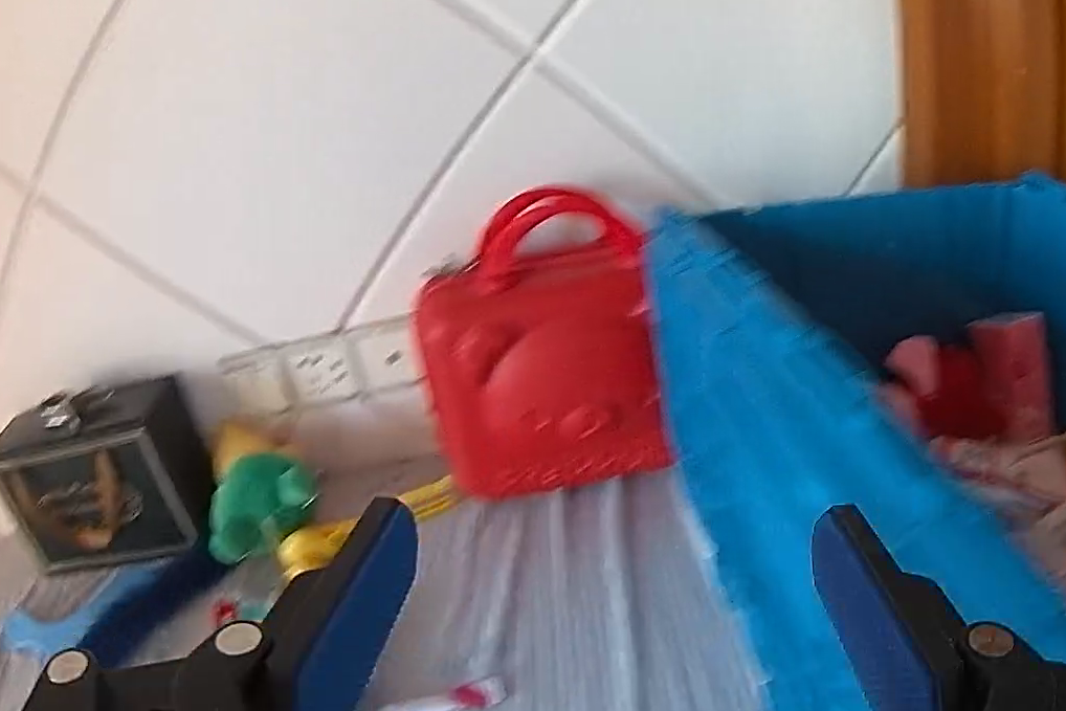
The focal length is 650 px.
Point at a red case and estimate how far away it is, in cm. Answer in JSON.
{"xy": [532, 347], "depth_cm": 56.5}
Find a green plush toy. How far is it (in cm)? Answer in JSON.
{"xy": [264, 498], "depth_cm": 55.7}
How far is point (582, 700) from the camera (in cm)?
43.3
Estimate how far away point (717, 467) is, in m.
0.384
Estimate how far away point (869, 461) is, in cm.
20.4
